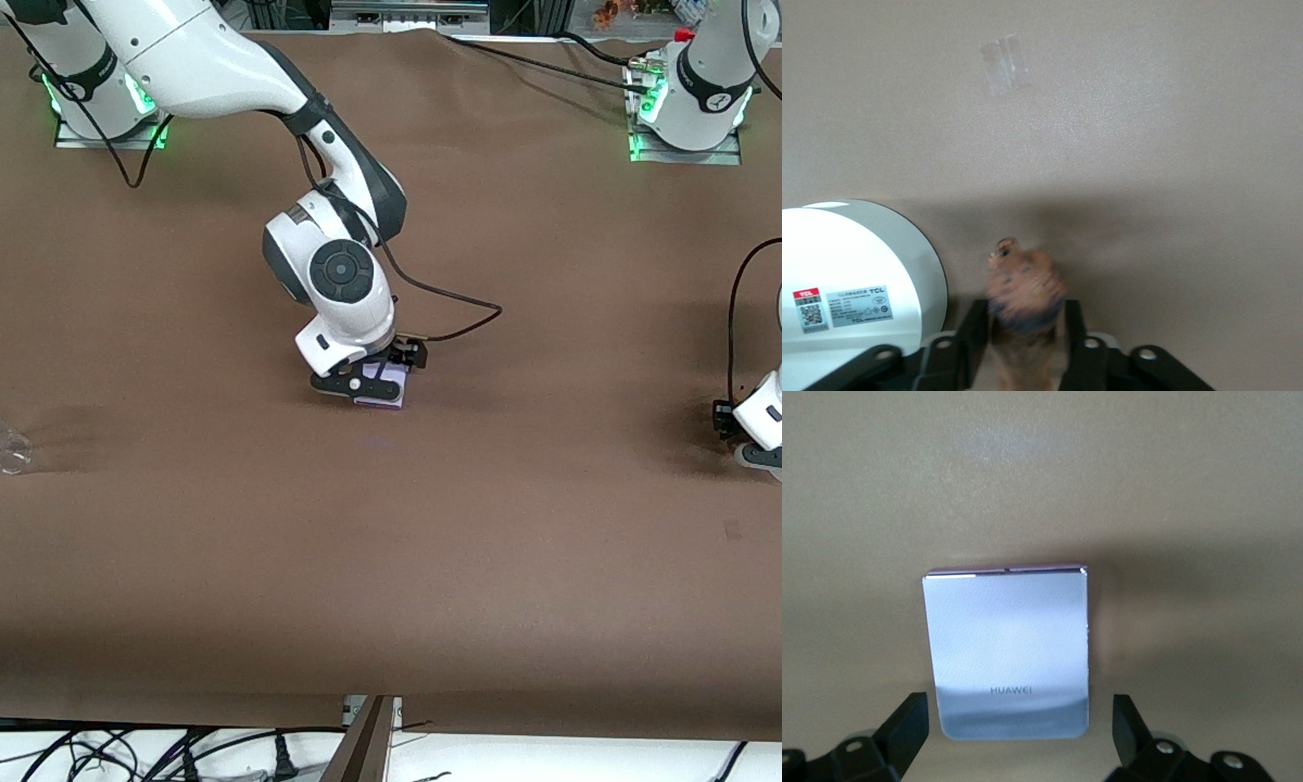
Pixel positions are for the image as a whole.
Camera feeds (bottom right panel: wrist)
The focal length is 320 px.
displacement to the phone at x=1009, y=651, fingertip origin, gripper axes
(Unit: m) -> Left by 0.005 m / up by 0.034 m / back by 0.019 m.
